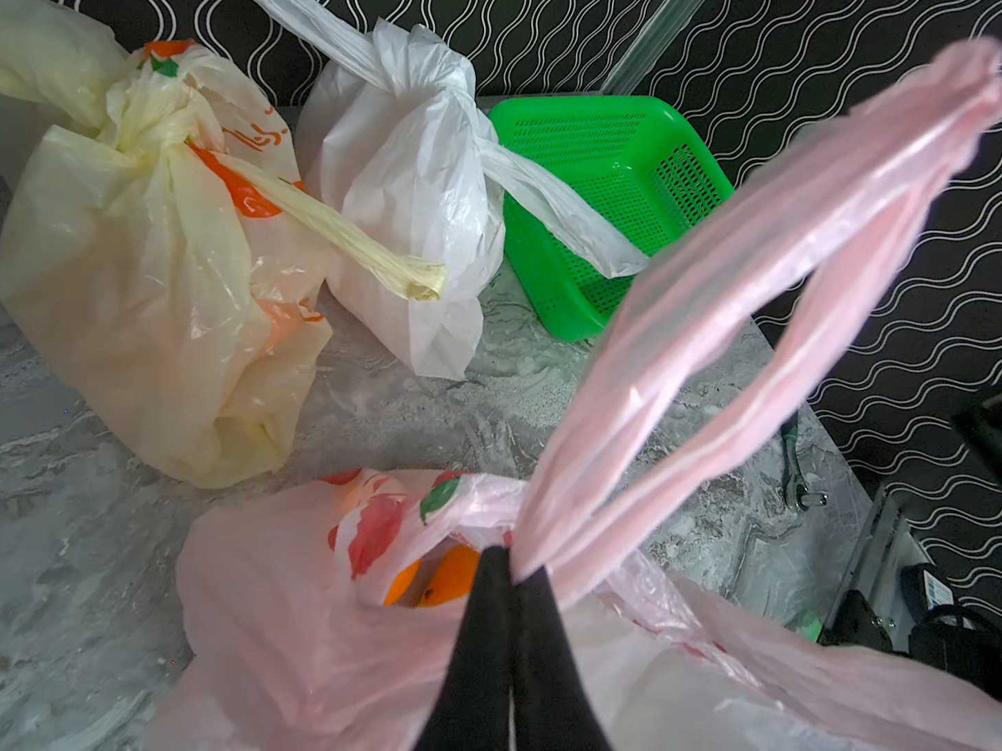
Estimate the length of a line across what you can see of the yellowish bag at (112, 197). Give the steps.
True size ≈ 15.2 cm
Endpoints: (6, 307), (237, 70)
Apparent size = √((237 - 6)² + (307 - 70)²) = 331 px
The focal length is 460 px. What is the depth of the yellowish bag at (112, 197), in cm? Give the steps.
Depth = focal length × true size / apparent size = 460 × 15.2 / 331 = 21.1 cm
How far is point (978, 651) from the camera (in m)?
0.414
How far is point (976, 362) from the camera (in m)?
0.583
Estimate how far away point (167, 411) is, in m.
0.227
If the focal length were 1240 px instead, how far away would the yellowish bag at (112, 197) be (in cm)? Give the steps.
Depth = focal length × true size / apparent size = 1240 × 15.2 / 331 = 56.9 cm
